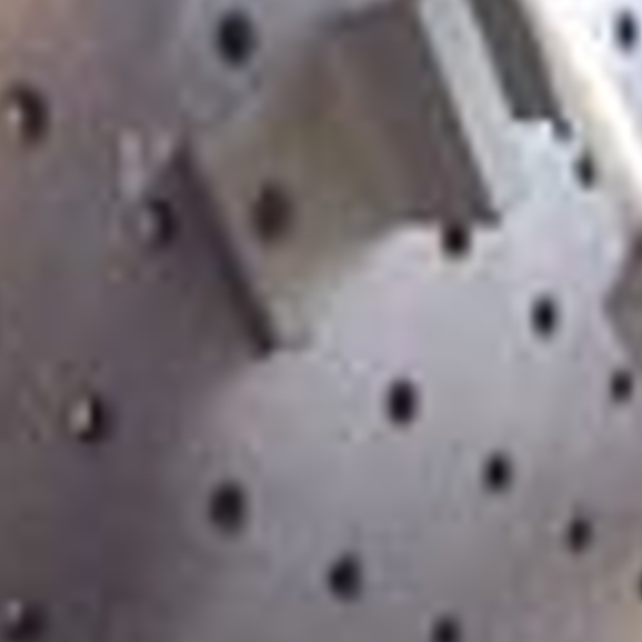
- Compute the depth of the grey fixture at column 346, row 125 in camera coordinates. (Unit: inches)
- The grey fixture at column 346, row 125 appears at a camera distance of 6.7 inches.
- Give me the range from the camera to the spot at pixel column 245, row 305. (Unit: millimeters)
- Along the camera's viewing axis, the spot at pixel column 245, row 305 is 165 millimeters out.
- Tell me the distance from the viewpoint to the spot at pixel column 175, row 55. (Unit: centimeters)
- Along the camera's viewing axis, the spot at pixel column 175, row 55 is 15.7 centimeters out.
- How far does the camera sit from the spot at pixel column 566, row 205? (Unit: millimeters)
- The distance between the lens and the spot at pixel column 566, row 205 is 199 millimeters.
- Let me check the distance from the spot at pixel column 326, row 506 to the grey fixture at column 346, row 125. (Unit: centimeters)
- Measured point to point, the spot at pixel column 326, row 506 and the grey fixture at column 346, row 125 are 4.7 centimeters apart.
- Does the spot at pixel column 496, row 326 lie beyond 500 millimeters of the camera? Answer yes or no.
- no
